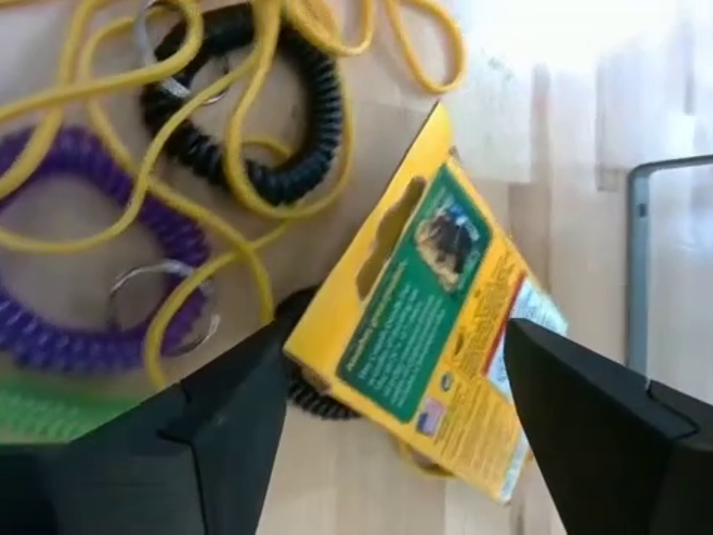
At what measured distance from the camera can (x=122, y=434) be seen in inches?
2.43

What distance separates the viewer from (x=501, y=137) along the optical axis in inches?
8.03

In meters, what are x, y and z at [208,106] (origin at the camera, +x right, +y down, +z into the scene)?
(-0.038, -0.041, 0.124)

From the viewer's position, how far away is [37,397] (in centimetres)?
11.4

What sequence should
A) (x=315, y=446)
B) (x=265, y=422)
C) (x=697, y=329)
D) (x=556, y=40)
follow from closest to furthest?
(x=265, y=422)
(x=315, y=446)
(x=556, y=40)
(x=697, y=329)

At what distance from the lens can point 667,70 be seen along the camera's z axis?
0.893 feet

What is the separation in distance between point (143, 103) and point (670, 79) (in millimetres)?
290

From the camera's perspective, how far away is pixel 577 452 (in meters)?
0.08

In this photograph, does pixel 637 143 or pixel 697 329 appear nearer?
pixel 637 143

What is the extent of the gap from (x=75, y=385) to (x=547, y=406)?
0.351ft

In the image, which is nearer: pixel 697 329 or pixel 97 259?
pixel 97 259

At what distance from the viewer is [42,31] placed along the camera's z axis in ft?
0.34

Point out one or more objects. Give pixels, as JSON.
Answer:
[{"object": "purple coil ring", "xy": [25, 253]}, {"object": "small yellow-and-green box", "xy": [427, 320]}]

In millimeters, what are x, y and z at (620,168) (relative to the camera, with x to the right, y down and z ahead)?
(140, -52, 252)

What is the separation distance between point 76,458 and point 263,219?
9.9cm

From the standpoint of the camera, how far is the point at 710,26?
0.970 feet

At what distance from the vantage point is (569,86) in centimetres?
22.6

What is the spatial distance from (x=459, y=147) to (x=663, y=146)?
0.16 meters
